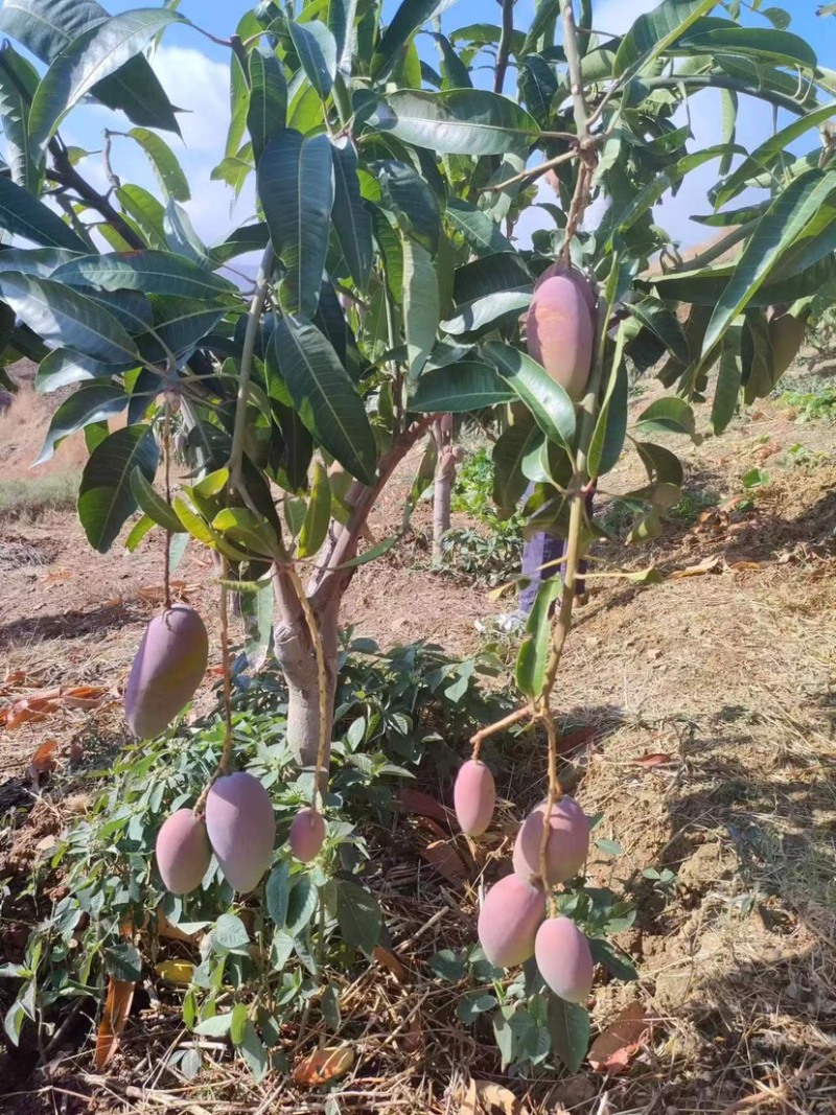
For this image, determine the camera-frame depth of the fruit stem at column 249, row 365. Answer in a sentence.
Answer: The fruit stem at column 249, row 365 appears at a camera distance of 0.96 m.
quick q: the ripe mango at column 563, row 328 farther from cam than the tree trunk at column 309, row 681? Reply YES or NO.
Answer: NO
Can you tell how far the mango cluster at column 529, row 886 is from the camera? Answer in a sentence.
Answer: The estimated depth of the mango cluster at column 529, row 886 from the camera is 0.99 m.
